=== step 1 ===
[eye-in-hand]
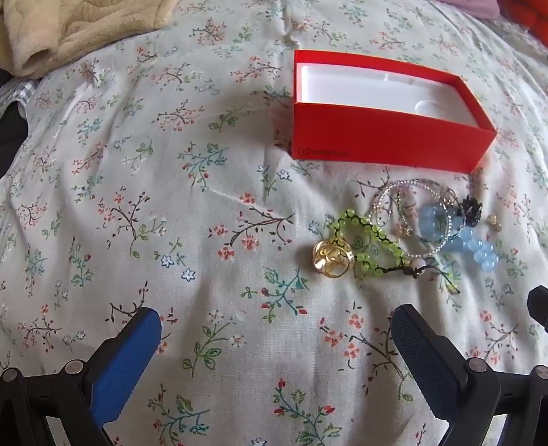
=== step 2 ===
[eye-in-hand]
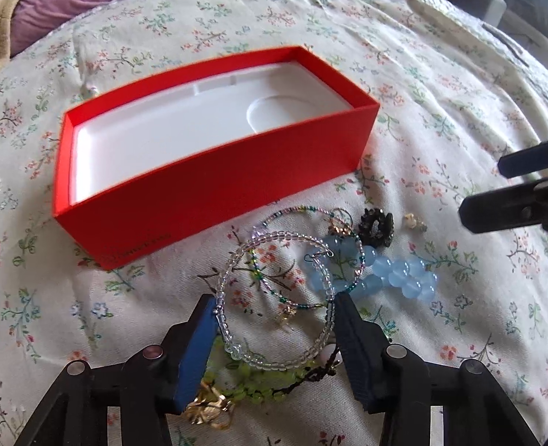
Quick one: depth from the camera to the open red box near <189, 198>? 0.124 m
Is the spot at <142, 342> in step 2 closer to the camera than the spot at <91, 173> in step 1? yes
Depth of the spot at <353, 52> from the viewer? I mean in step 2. 0.272 m
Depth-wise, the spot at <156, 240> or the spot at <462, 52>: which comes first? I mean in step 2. the spot at <156, 240>
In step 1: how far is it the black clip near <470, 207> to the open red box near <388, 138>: 0.093 m
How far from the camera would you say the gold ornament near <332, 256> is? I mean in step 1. 0.178 m
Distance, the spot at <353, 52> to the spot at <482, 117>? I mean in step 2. 0.177 m
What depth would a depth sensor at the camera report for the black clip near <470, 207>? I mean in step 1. 0.183 m
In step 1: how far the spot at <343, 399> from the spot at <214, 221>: 0.151 m
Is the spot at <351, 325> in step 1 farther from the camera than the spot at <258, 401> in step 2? yes
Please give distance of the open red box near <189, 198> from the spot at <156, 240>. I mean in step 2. 0.034 m
